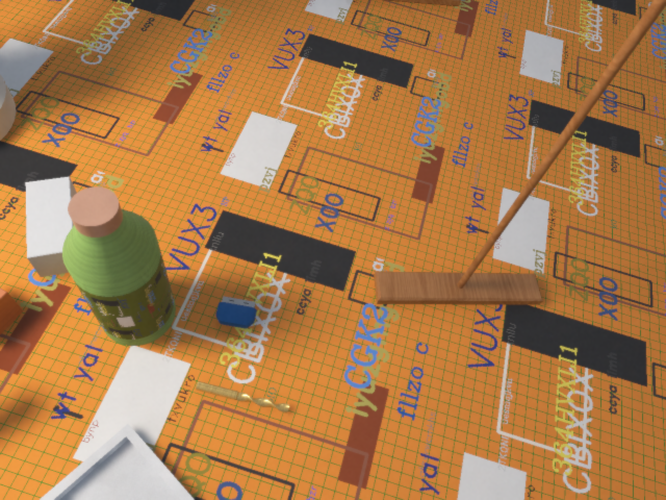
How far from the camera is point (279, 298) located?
500 millimetres

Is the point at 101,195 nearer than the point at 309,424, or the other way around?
the point at 101,195

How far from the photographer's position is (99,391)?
17.28 inches

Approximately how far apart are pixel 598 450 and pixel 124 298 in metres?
0.404

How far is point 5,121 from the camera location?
54.5 cm

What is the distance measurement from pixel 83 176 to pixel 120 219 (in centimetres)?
22.7

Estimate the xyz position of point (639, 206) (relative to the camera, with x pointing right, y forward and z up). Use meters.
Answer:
(0.343, 0.613, 0.048)

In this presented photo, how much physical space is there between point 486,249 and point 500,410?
14.1 centimetres

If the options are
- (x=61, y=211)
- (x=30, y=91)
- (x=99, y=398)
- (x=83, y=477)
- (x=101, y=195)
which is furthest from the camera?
(x=30, y=91)

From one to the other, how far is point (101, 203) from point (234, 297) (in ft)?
0.581

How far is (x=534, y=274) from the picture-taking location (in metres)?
0.535

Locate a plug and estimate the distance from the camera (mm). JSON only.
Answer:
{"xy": [236, 313], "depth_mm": 477}

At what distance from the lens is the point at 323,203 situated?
22.09 inches

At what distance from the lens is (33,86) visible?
59.2cm

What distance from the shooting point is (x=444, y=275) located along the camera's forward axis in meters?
0.521

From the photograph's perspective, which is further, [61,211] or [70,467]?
[61,211]

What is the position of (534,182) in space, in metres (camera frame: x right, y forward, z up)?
(0.139, 0.379, 0.046)

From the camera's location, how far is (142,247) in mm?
373

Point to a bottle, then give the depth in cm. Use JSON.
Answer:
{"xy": [118, 268], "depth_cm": 36.4}

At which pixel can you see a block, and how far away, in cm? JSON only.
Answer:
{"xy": [48, 223], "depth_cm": 47.1}
